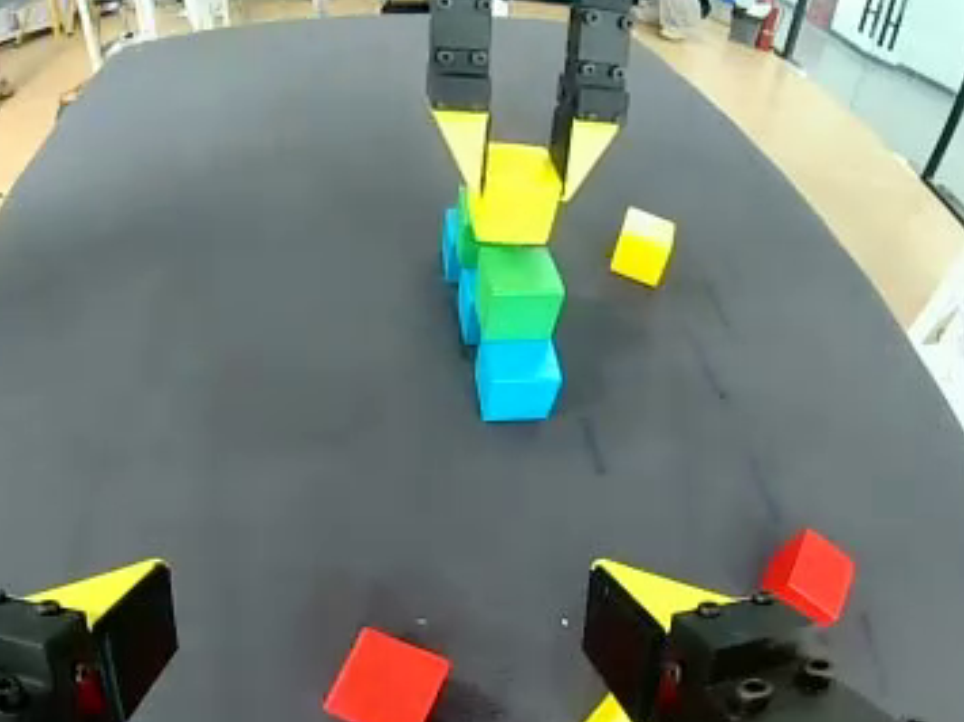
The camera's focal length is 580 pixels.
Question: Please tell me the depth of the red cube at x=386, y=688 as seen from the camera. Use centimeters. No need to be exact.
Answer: Around 16 cm

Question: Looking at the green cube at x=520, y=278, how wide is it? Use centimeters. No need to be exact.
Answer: Around 3 cm

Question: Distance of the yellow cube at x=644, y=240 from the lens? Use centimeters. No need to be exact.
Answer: Around 30 cm

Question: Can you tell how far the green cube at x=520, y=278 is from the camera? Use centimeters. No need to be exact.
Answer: Around 23 cm

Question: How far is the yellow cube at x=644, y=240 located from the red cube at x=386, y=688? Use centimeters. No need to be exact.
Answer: Around 26 cm

